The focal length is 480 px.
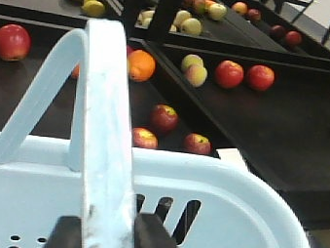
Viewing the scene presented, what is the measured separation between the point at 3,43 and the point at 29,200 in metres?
1.010

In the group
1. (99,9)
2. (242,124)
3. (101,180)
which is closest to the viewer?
(101,180)

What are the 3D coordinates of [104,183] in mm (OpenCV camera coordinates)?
(-16, 16, 127)

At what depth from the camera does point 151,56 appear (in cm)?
142.5

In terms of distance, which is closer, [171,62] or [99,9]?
[171,62]

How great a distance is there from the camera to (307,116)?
173.3 cm

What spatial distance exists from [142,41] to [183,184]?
1318 millimetres

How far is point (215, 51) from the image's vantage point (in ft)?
6.068

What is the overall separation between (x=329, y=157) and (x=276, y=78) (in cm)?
51.9

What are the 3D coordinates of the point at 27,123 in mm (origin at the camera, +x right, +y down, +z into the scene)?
(-64, 0, 219)

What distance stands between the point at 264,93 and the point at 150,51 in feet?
1.621

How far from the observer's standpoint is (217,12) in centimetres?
230.5

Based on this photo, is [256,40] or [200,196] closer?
[200,196]

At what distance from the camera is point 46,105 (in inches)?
8.33

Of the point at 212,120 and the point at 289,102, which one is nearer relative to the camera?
the point at 212,120

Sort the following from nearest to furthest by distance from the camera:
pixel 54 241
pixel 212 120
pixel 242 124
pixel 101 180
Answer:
pixel 54 241, pixel 101 180, pixel 212 120, pixel 242 124

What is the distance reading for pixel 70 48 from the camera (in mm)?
182

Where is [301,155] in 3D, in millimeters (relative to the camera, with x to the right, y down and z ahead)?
(385, 91, 1437)

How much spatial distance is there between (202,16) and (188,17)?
37.1cm

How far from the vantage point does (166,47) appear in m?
1.587

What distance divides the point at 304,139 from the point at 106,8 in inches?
31.90

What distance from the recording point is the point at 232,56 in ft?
5.772

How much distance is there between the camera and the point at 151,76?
1.469 metres
